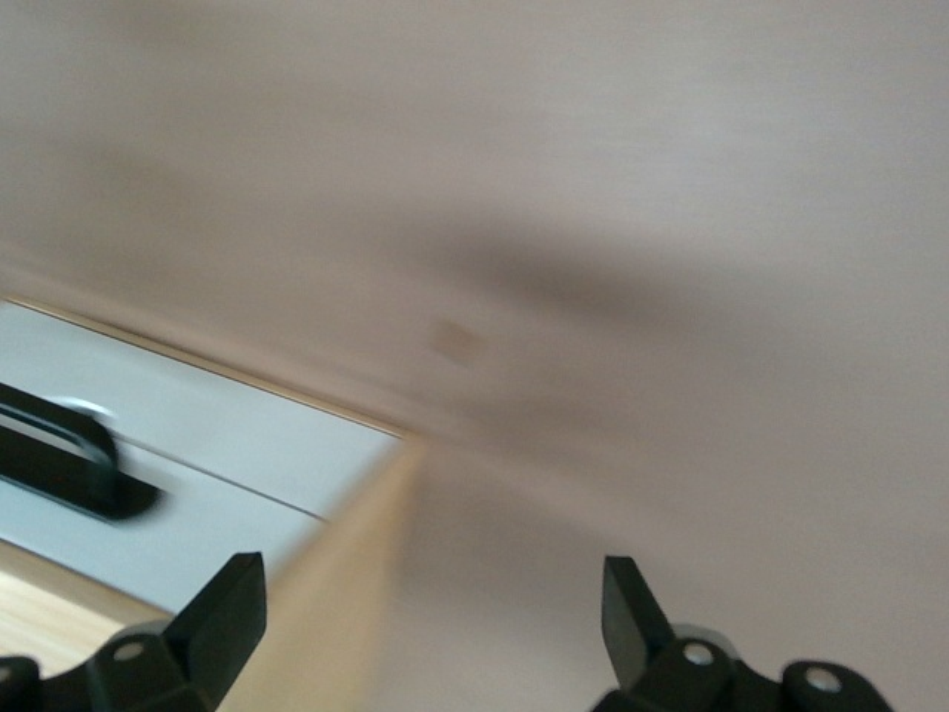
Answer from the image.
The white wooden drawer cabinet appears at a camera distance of 31.1 centimetres.
